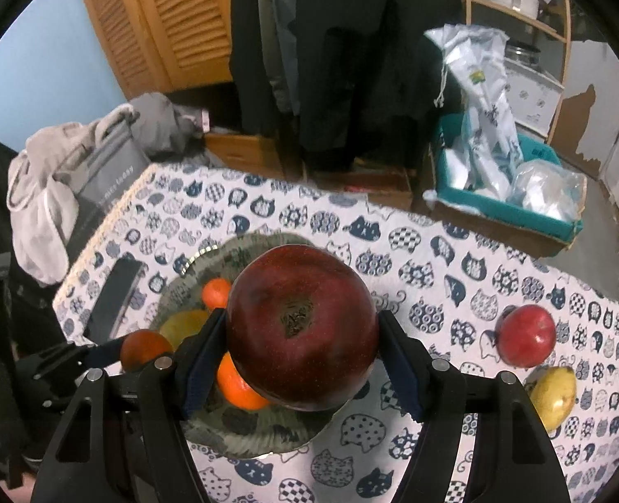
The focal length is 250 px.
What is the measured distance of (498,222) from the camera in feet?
1.209

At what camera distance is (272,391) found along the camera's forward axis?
0.084 metres

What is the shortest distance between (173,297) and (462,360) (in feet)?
1.136

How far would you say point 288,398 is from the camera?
0.083 m

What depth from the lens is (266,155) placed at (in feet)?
2.552

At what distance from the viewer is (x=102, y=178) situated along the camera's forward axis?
410mm

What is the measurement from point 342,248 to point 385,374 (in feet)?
0.510

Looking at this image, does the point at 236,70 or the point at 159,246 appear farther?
the point at 236,70

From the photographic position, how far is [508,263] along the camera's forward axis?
0.254 m

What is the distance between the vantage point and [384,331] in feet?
0.315

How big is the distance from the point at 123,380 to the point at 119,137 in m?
0.598

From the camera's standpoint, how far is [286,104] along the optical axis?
49.5 centimetres

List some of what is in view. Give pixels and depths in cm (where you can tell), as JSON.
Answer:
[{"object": "big dark-red fruit", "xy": [302, 327], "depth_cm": 8.1}, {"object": "red apple", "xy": [526, 337]}, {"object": "yellow fruit", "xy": [553, 392]}]

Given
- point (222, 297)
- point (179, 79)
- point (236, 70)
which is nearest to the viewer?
point (222, 297)

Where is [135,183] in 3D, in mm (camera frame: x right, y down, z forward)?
(-386, -151, 453)

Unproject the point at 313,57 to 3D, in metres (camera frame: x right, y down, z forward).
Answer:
(0.009, -0.339, 0.350)

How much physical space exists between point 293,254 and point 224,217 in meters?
0.313
